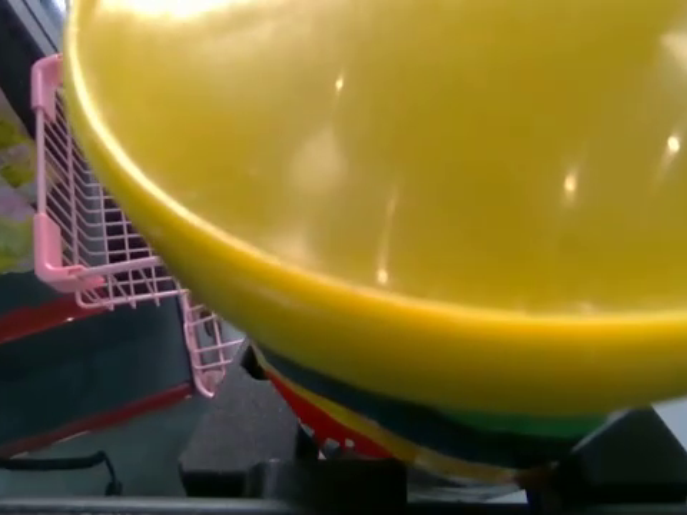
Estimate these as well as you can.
<question>How far away does point column 201, row 395 sit from the point where this was shot? Answer in centimeters. Round it.</question>
<answer>104 cm</answer>
<question>Which is the closer of the two, point column 22, row 288 or point column 153, row 451?</question>
<answer>Point column 22, row 288</answer>
<question>distance from camera to point column 37, row 482? Answer in centimeters. Round it.</question>
<answer>99 cm</answer>
<question>Of point column 76, row 348 and point column 9, row 193, is the latter farther from the camera? Write 1 for yes and 0 for no.</question>
<answer>0</answer>
<question>How far from the camera would you say point column 25, row 132 is? Answer in centimeters. Round it.</question>
<answer>64 cm</answer>
<question>How far apart are point column 22, row 288 and point column 76, row 348 in real space, point to point? Answer in centimeters. Round it.</question>
<answer>40 cm</answer>
